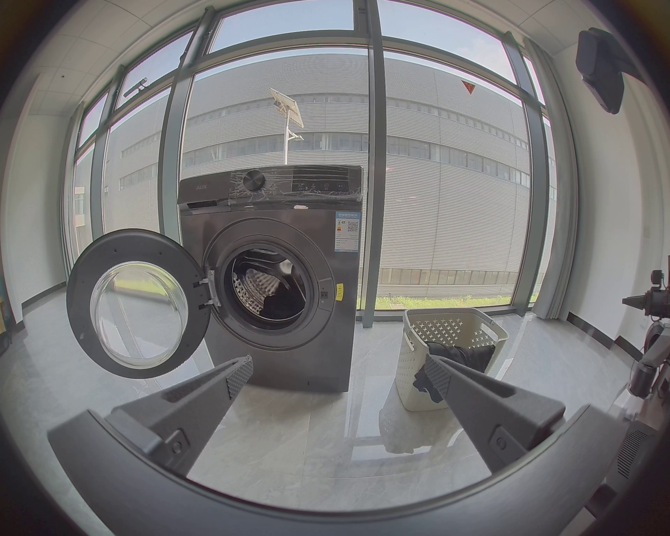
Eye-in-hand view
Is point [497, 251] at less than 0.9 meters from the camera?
Nope.

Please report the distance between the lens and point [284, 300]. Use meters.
About 0.642 meters.

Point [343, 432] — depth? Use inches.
About 19.9 inches.

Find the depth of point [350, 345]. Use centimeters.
About 59.2 centimeters.

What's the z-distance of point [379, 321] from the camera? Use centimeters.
About 123.9 centimeters.

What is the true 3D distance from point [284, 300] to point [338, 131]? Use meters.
About 1.033 meters.

